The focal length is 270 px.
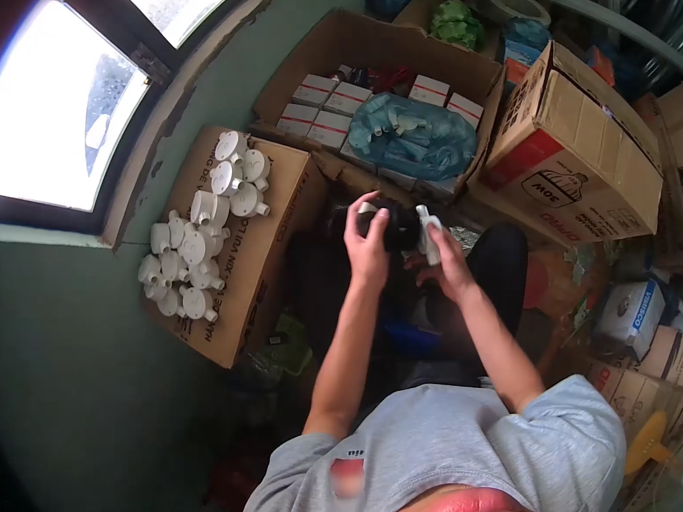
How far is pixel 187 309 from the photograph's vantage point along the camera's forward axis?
0.503 m

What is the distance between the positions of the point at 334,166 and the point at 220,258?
1.217 ft

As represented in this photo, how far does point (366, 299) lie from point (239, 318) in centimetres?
26.6

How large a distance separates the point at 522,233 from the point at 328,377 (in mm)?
524

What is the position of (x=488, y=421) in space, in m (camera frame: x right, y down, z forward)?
(0.169, 0.198, 0.241)

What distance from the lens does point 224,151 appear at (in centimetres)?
47.2

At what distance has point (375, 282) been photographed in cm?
42.5

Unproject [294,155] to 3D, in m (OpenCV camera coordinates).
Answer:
(-0.096, -0.196, 0.498)

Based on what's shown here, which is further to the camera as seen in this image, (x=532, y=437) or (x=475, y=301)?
(x=475, y=301)

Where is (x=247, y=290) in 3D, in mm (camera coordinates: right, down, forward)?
(-187, 68, 510)

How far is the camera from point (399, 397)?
375 mm

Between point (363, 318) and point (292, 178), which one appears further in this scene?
point (292, 178)

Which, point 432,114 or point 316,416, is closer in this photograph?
point 316,416

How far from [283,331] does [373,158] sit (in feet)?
2.508

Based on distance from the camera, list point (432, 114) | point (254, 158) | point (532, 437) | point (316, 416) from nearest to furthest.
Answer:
point (532, 437), point (316, 416), point (254, 158), point (432, 114)

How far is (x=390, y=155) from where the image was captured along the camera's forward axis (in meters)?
0.755

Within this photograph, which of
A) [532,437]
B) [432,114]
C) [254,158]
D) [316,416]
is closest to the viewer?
[532,437]

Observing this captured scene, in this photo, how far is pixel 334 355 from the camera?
426mm

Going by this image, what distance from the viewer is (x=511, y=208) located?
68.1 centimetres

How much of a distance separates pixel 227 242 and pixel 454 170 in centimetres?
62.4

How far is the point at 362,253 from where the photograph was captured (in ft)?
1.374

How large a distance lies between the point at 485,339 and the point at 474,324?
34 mm

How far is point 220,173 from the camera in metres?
0.474
